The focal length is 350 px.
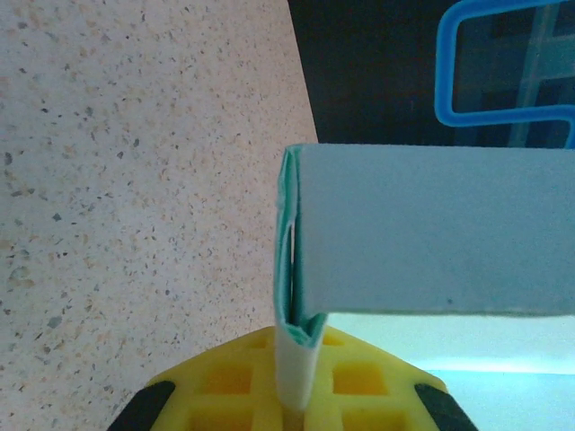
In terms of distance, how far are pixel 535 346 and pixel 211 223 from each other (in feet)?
0.580

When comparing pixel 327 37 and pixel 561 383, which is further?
pixel 327 37

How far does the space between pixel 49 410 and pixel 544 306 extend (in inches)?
6.26

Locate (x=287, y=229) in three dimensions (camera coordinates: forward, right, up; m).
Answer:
(0.058, 0.000, -0.002)

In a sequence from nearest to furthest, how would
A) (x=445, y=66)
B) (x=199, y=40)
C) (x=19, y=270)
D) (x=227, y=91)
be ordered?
(x=19, y=270), (x=199, y=40), (x=227, y=91), (x=445, y=66)

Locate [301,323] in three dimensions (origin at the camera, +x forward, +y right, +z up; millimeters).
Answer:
(50, 2, -16)

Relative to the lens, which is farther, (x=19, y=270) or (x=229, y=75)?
(x=229, y=75)

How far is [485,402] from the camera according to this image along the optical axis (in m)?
0.125

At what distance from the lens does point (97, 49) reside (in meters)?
0.145

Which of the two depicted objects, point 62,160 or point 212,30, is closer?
point 62,160

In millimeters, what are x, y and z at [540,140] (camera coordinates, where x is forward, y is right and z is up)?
(386, 282, 83)

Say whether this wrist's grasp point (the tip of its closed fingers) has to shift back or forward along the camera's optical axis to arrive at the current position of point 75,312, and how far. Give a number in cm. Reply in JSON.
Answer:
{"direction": "forward", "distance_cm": 4.5}

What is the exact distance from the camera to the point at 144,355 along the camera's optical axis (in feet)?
0.565

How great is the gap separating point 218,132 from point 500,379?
201mm

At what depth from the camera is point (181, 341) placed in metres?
0.200

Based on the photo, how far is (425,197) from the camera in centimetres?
5.8

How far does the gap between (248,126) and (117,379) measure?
0.191m

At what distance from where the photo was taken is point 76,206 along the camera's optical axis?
5.42 inches

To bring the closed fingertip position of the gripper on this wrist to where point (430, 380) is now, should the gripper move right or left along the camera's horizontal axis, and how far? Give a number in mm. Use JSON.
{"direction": "right", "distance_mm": 25}

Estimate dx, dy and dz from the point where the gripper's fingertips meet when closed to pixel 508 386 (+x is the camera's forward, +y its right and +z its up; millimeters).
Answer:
(36, 81, -30)

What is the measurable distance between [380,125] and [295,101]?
116mm

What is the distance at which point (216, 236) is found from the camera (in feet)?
0.764

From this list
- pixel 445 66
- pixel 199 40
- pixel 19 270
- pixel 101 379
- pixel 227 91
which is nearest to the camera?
pixel 19 270

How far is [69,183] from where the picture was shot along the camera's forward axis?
0.135 metres

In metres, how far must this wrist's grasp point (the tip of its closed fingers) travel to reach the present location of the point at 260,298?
0.209

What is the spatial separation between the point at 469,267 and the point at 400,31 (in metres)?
0.363

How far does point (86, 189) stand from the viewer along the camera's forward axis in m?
0.142
